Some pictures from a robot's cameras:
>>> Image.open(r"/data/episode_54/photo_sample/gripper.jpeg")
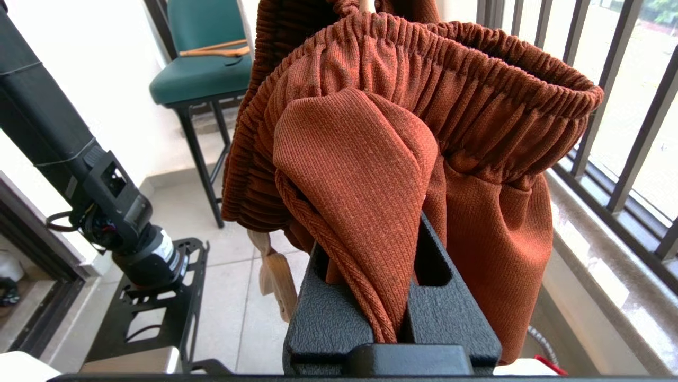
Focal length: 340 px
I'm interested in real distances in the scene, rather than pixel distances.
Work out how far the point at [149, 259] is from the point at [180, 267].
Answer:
That's roughly 0.076 m.
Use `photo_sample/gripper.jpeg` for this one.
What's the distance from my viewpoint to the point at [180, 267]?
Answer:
Estimated at 0.616 m.
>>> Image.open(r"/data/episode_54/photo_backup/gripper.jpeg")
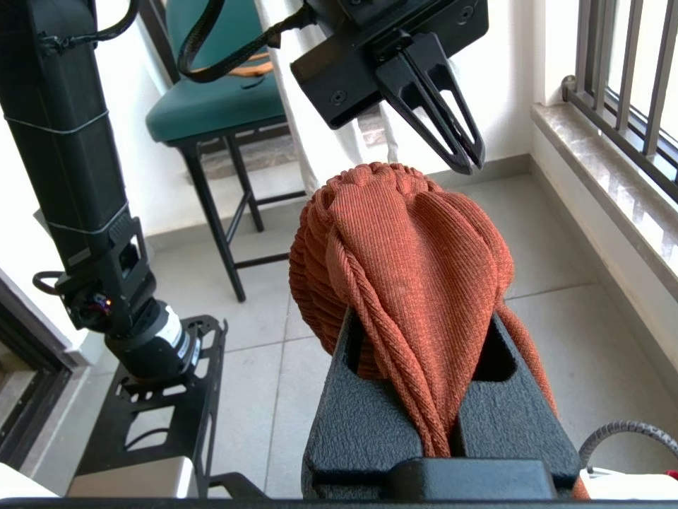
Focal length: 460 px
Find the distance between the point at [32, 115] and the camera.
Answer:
The depth is 0.376 m.
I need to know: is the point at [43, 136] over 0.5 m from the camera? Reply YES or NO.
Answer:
NO
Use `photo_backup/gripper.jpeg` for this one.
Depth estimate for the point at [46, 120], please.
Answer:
The camera is 0.377 m from the point at [46, 120].
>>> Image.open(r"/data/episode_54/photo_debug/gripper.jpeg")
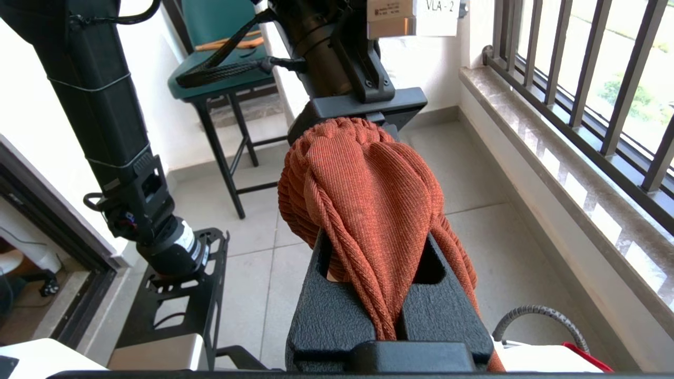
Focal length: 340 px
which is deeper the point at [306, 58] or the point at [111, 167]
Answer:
I think the point at [111, 167].
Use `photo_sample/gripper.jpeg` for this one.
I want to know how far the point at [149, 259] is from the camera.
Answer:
About 0.549 m from the camera.
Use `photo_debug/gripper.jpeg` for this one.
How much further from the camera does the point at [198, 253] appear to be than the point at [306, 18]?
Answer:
My estimate is 0.350 m.
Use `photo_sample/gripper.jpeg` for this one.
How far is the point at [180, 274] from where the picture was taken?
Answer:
The camera is 0.610 m from the point at [180, 274].
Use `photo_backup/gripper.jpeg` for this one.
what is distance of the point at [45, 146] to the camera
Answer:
Its depth is about 0.391 m.
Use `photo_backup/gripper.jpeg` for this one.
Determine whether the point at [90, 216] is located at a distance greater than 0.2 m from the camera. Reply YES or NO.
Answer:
YES
